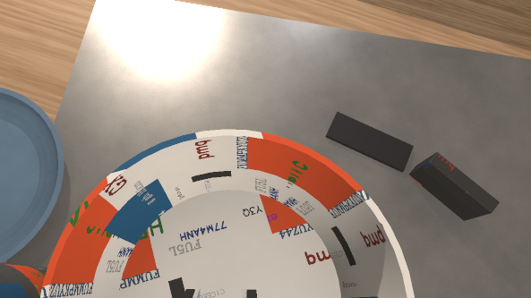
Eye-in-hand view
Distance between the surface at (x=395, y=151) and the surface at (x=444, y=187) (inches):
1.7
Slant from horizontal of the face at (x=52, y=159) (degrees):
31
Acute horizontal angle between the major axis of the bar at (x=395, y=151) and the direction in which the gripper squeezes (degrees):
26
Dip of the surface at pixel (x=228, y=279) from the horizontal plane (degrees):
0
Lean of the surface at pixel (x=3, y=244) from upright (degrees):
64
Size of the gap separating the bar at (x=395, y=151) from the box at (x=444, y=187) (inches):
0.2
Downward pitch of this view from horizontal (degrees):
70
